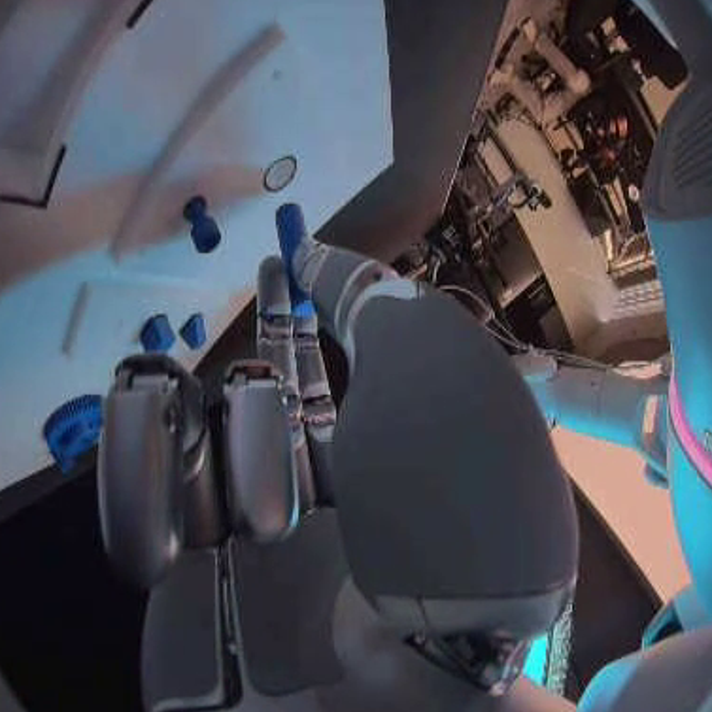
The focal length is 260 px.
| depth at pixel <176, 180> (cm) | 8.2 |
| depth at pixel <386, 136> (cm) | 16.8 |
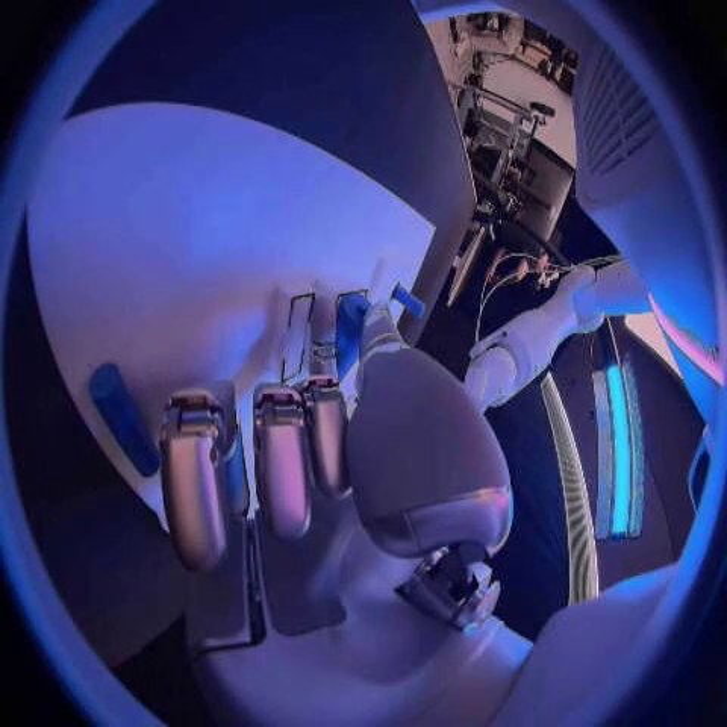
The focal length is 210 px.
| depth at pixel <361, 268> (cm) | 17.0 |
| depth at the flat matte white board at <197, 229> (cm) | 5.7 |
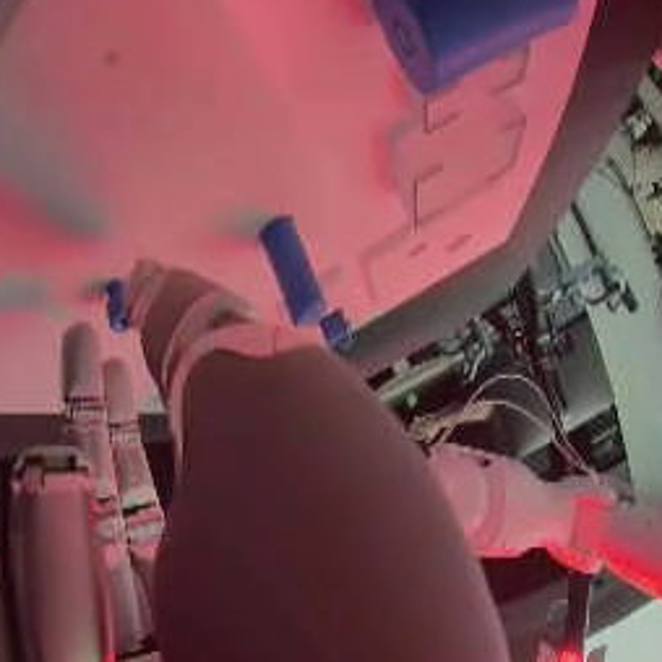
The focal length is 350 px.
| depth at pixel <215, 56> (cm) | 9.1 |
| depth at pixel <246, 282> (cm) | 19.7 |
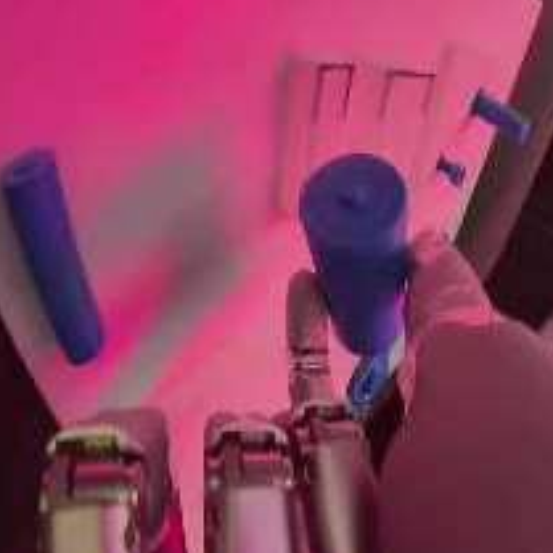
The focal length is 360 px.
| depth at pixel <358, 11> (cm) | 13.4 |
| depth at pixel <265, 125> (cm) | 13.5 |
